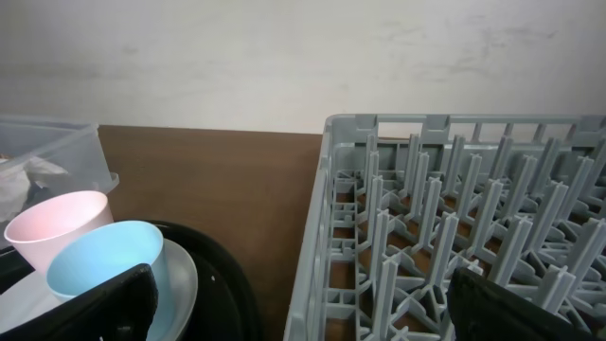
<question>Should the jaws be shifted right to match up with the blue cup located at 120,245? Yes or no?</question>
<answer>no</answer>
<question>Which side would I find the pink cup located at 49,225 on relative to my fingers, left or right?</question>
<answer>left</answer>
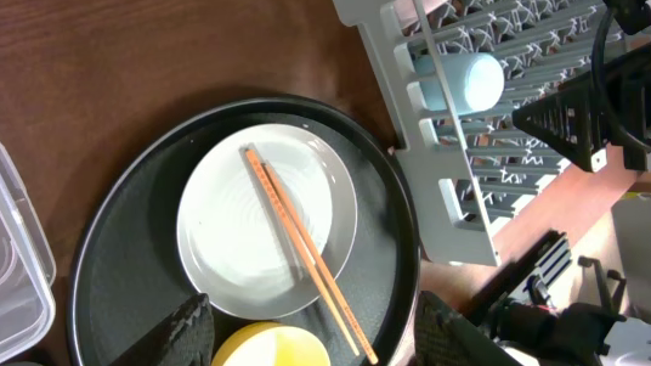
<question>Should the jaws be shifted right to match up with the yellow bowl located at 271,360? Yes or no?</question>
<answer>no</answer>
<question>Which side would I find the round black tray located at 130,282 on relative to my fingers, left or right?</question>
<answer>left</answer>
